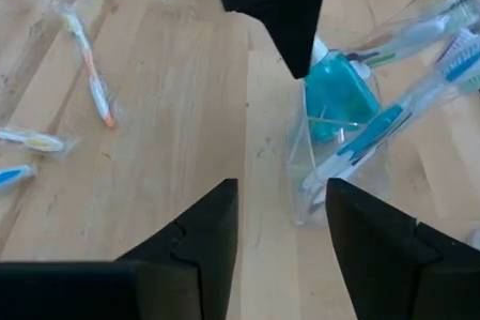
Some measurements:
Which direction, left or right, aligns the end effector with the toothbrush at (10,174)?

left

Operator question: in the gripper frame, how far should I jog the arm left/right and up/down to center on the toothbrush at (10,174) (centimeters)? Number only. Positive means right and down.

-21.1, 7.8

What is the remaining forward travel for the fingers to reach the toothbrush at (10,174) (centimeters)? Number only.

16.0

